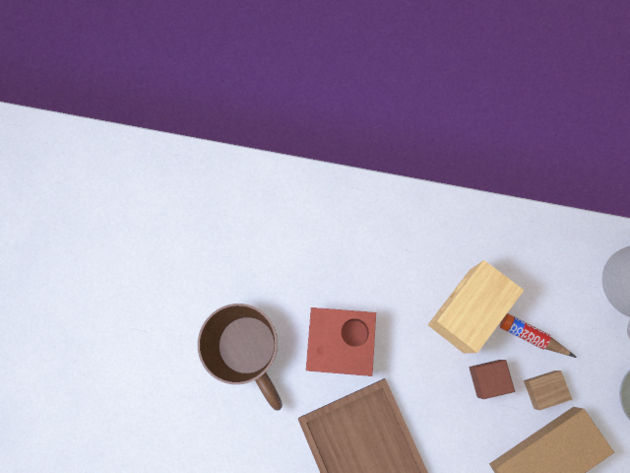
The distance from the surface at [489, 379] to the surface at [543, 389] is 6 cm.
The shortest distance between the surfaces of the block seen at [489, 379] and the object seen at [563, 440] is 5 cm.
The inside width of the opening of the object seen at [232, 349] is 8 cm.
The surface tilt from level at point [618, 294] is 90 deg.
